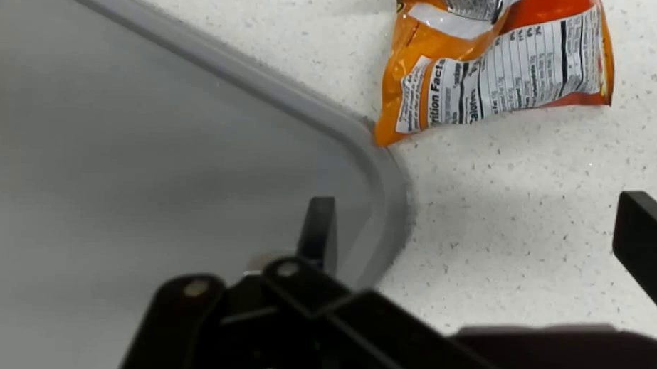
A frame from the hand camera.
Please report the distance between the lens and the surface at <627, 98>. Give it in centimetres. Approximately 24.7 cm
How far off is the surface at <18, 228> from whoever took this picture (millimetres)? Approximately 373 mm
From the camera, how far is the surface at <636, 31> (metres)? Approximately 0.236 m
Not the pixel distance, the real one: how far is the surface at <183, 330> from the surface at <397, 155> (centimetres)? Approximately 20.7 cm
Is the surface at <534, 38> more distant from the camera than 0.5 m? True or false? False
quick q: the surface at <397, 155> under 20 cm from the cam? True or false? False
